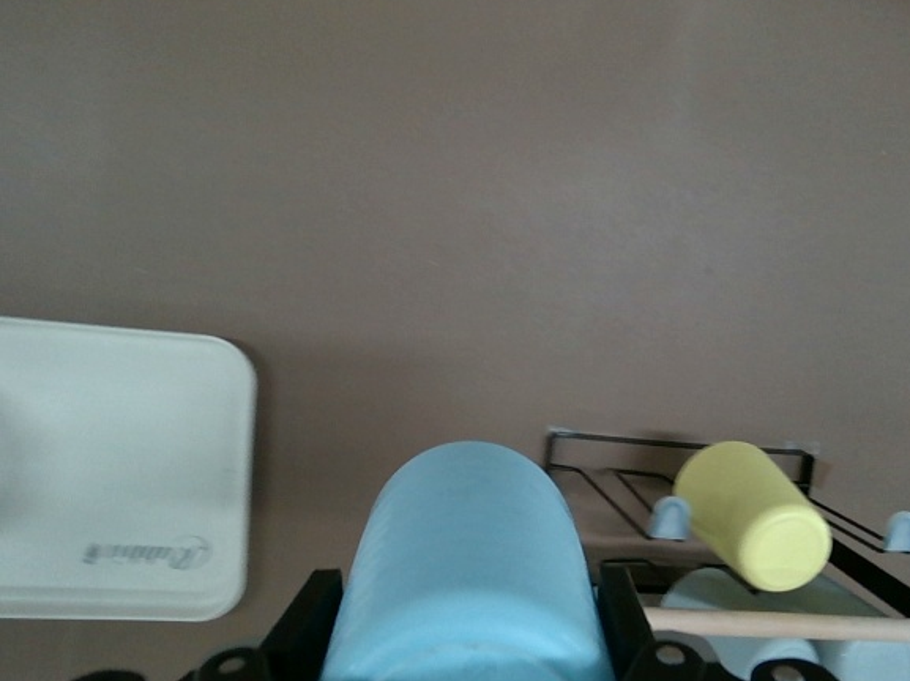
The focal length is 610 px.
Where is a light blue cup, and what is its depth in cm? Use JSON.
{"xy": [467, 629], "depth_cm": 11.3}
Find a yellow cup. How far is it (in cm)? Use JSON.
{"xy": [751, 513], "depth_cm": 36.3}
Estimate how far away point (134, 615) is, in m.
0.467
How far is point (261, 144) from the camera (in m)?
0.438
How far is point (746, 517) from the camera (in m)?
0.365
